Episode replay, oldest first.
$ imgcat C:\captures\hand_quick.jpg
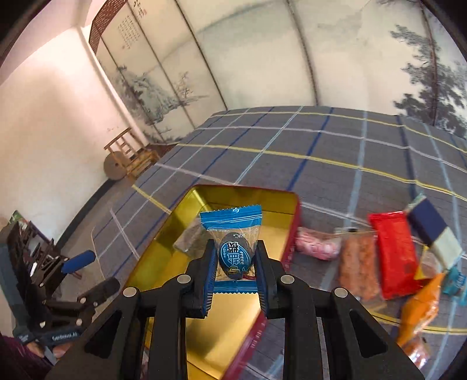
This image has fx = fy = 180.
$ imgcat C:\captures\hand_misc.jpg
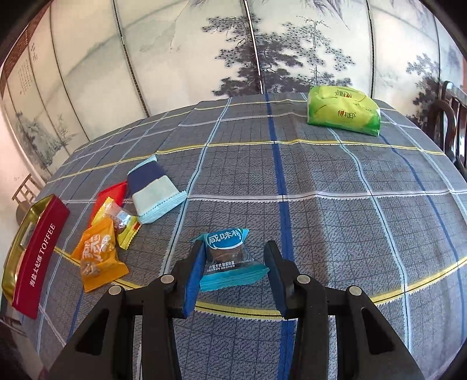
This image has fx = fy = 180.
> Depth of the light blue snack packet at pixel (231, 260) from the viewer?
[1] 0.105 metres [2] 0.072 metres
[1] 0.105 metres
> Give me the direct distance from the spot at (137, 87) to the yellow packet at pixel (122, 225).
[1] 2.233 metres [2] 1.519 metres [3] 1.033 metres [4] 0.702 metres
[4] 0.702 metres
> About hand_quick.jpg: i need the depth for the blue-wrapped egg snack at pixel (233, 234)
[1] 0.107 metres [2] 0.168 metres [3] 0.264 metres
[1] 0.107 metres
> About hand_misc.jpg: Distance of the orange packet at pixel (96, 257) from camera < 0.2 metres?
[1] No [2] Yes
[2] Yes
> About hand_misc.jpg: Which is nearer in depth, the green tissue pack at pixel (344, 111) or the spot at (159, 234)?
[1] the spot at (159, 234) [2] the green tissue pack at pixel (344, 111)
[1] the spot at (159, 234)
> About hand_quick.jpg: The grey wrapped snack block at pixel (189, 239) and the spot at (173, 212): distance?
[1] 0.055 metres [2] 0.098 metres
[1] 0.055 metres
